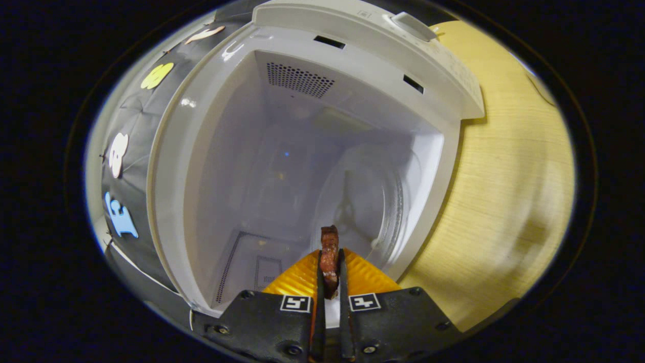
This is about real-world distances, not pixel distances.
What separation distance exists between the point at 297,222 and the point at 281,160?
0.173 metres

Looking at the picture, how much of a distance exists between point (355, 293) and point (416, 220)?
0.092m

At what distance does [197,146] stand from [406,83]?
0.155 meters

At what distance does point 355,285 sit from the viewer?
7.7 cm

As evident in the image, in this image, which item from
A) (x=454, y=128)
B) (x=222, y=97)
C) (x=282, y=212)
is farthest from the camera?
(x=282, y=212)

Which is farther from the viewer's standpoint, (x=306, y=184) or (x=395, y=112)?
(x=306, y=184)

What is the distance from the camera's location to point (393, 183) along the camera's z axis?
171 mm

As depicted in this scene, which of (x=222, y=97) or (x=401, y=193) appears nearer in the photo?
(x=222, y=97)

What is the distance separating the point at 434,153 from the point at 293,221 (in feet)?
1.131

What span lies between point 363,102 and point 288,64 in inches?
2.92

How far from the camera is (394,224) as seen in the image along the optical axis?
145mm

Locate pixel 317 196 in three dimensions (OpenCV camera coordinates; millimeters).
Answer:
(-11, 41, 392)

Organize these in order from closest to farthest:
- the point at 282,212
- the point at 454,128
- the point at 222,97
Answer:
1. the point at 222,97
2. the point at 454,128
3. the point at 282,212

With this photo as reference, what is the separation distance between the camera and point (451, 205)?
14.0cm

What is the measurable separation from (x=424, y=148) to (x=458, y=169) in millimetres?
54

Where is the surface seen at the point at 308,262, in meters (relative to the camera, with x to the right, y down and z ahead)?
(-0.011, 0.069, 0.109)

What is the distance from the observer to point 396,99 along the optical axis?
0.100 metres

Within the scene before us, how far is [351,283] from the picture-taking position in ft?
0.260

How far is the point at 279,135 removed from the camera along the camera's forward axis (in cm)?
33.2

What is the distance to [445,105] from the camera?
0.348ft

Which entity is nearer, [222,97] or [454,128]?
[222,97]

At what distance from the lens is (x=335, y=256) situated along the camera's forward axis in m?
0.108

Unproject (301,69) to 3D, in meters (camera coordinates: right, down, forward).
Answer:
(-0.016, -0.094, 0.094)
